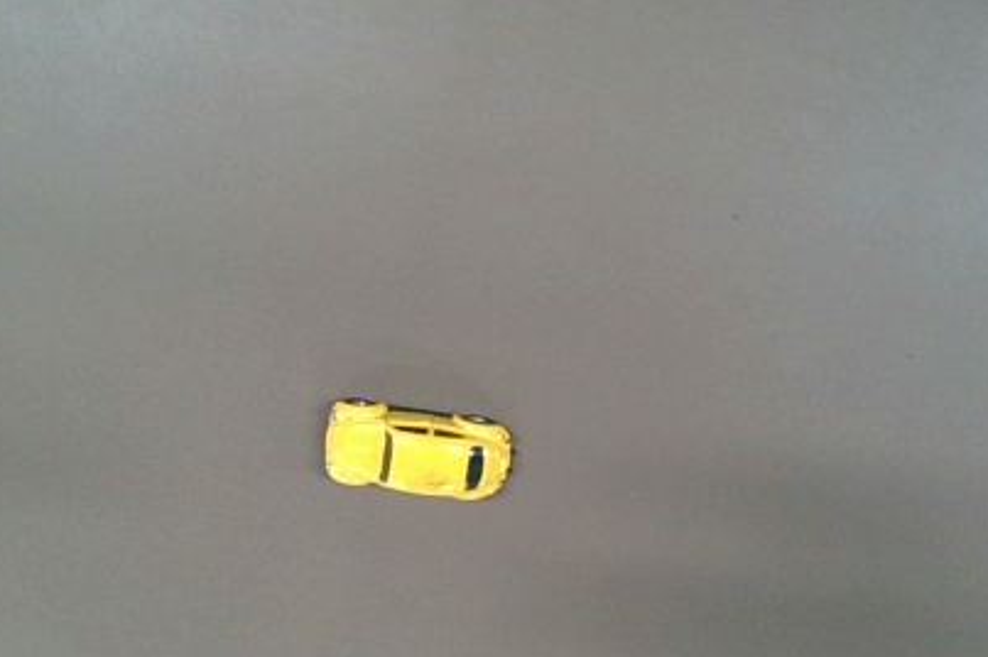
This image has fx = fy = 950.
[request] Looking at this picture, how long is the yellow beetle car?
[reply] The maximum extent of the yellow beetle car is roughly 10.7 centimetres.
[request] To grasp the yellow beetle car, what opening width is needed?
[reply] Side to side, the width of the yellow beetle car is about 4.5 centimetres.
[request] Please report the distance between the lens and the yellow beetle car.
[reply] The distance between the lens and the yellow beetle car is 52.7 centimetres.
